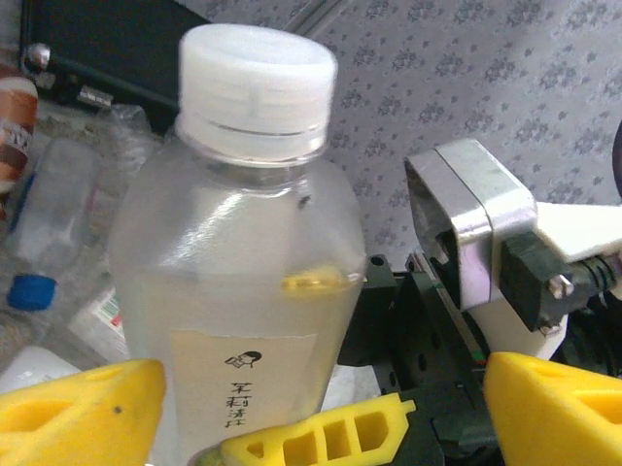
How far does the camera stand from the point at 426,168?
0.382 ft

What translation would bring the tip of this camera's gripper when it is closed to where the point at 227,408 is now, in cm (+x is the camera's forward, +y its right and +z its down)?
(1.7, -2.7, 1.6)

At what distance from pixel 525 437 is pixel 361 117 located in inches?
30.26

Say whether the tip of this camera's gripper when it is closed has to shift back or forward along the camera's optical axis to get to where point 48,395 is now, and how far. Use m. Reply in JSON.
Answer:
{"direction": "back", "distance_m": 0.022}

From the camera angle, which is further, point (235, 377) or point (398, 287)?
point (398, 287)

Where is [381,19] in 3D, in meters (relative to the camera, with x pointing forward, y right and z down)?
(0.727, 0.126, -0.411)

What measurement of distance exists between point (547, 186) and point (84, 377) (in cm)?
70.5

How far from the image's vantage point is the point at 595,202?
59.3cm

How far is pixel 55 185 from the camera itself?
0.341 m

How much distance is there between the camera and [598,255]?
0.316 feet

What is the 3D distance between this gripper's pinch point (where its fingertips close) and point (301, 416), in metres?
0.038

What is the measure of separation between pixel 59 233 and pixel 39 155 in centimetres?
11.4

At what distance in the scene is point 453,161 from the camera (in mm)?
114

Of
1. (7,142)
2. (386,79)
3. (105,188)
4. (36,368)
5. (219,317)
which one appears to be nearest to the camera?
(219,317)

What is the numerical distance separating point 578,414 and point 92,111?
513 mm

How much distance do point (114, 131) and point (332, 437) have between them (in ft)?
1.441

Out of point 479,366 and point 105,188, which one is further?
point 105,188

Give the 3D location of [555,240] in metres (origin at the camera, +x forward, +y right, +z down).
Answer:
(0.094, 0.060, 0.002)

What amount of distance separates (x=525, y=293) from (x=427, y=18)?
72.5 centimetres

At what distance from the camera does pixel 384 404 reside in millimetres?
122

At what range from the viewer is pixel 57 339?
33.9 cm

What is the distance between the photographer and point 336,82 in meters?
0.804

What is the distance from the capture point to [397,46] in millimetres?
720

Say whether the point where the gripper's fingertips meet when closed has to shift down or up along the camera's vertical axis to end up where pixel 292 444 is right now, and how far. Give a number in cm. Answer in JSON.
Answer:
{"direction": "down", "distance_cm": 3.3}

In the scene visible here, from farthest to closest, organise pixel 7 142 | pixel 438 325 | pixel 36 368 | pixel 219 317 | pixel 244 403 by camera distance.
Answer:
1. pixel 7 142
2. pixel 36 368
3. pixel 438 325
4. pixel 244 403
5. pixel 219 317

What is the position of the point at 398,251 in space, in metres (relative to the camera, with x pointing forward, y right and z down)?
(0.795, 0.173, 0.038)

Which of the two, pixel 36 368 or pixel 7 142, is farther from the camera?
pixel 7 142
